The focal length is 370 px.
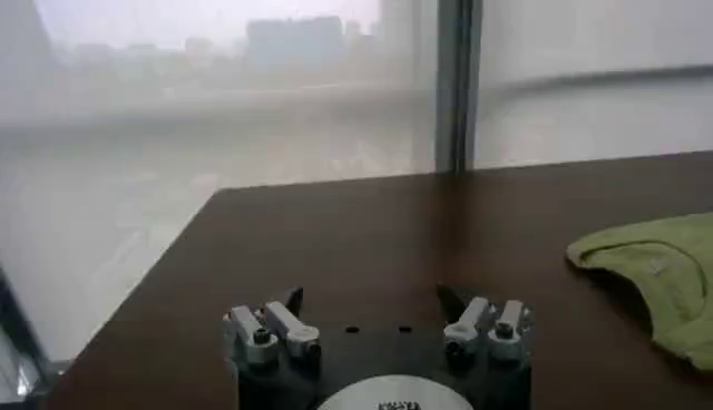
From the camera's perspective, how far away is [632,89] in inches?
33.92

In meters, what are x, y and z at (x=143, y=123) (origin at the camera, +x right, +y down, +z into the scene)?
(-0.479, -0.187, 0.830)

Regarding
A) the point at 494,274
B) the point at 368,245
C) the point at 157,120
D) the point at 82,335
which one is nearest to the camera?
the point at 494,274

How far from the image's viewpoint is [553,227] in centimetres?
49.9

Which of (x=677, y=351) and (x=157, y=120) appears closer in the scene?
(x=677, y=351)

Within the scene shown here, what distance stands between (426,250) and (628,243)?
0.232m

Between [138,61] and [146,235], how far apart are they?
16.74 inches

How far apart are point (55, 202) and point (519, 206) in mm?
1043

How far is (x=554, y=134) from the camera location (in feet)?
2.992

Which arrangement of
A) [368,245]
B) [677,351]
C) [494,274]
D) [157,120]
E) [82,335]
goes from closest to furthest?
1. [677,351]
2. [494,274]
3. [368,245]
4. [157,120]
5. [82,335]

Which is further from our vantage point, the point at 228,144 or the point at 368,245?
the point at 228,144

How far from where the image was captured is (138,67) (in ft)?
2.571

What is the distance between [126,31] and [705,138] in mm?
1364

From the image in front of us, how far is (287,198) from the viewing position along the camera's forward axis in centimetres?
67.6

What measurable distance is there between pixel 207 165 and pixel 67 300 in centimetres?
59.0

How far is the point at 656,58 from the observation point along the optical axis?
2.728 ft

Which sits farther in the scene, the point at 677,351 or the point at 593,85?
the point at 593,85

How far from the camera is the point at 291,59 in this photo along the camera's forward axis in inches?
31.42

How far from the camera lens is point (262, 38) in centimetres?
77.6

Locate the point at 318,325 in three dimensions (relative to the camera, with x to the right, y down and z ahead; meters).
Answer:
(-0.036, 0.119, 0.364)

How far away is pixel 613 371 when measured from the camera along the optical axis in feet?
0.944

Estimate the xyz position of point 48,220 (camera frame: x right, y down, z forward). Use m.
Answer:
(-0.765, 0.036, 0.913)

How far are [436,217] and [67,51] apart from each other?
82.6cm
